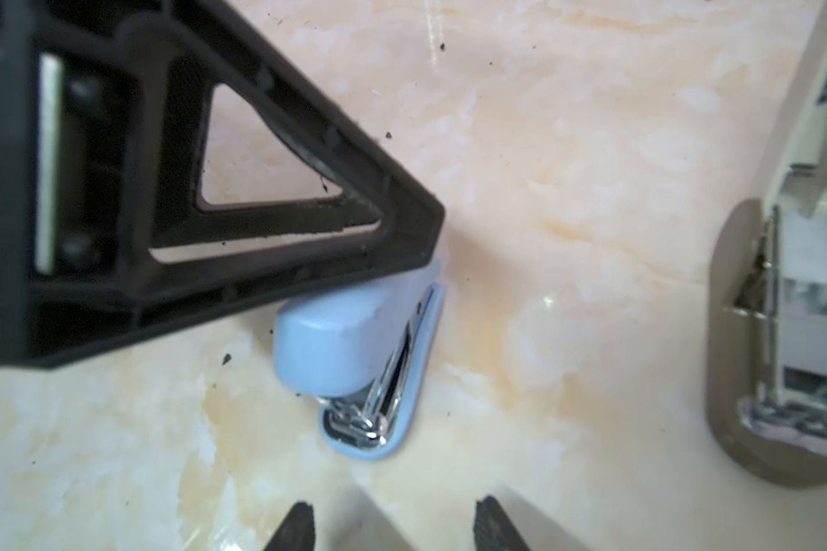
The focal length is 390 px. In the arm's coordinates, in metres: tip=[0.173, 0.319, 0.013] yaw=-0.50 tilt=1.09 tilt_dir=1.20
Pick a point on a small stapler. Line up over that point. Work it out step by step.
Small stapler: at (805, 260)
Going straight down, the gripper lands at: (397, 527)
Error right in the picture ≈ 0.106 m
Error up in the picture ≈ 0.048 m
Picture right, in the arm's axes = (cos(yaw), sin(yaw)) = (cos(-0.50), sin(-0.50)) = (0.878, -0.479)
Picture up, in the arm's axes = (-sin(yaw), cos(yaw)) = (0.479, 0.878)
Move = error right × picture right + error up × picture up = 0.106 × (0.878, -0.479) + 0.048 × (0.479, 0.878) = (0.116, -0.009) m
New position = tip + move = (0.173, 0.319) + (0.116, -0.009) = (0.289, 0.310) m
Length of the move = √(0.116² + (-0.009)²) = 0.116 m
Lined up before the move (within 0.02 m)? 0.116 ≥ 0.02, so no
